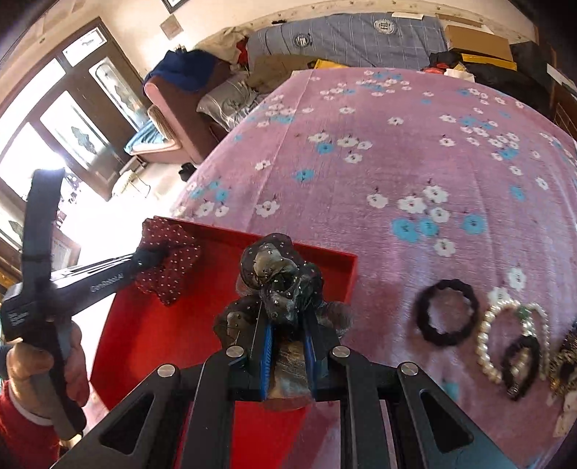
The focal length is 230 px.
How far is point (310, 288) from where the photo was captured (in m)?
0.110

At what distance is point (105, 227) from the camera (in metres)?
2.081

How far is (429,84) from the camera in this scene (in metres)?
0.309

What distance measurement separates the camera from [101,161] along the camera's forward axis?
225.1 cm

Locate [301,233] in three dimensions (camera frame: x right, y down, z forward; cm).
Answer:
(1.2, -0.1, 21.4)

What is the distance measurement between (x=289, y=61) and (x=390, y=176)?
151.5 centimetres

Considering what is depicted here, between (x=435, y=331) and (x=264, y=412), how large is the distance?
14.3 centimetres

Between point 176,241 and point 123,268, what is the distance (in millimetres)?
75

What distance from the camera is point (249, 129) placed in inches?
13.74

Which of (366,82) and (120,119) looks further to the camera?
(120,119)

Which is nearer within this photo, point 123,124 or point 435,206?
point 435,206

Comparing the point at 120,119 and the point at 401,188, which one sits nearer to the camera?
the point at 401,188

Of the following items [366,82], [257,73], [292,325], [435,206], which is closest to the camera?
[292,325]

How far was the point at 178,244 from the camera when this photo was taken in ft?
0.656

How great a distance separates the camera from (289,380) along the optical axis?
3.41 inches

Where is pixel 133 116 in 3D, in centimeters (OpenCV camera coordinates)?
(-231.6, -184.7, 245.2)

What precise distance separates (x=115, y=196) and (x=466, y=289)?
350.0 cm

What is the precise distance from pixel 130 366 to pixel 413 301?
297 millimetres

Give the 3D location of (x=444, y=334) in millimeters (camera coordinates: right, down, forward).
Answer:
(118, 72, 125)

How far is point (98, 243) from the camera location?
1.961 m

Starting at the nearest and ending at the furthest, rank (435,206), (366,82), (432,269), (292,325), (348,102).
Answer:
1. (292,325)
2. (432,269)
3. (435,206)
4. (348,102)
5. (366,82)

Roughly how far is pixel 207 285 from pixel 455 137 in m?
0.360

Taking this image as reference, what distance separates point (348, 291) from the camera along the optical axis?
0.135m
